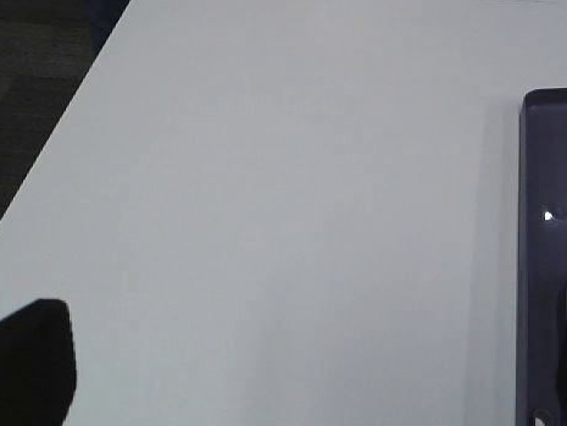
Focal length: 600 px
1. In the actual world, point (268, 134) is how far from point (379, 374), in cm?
22.2cm
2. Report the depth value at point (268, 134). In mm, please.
502mm
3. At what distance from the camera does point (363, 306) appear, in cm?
39.9cm
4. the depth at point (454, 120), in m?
0.509m
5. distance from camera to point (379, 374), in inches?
14.6in
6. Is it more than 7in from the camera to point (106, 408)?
yes
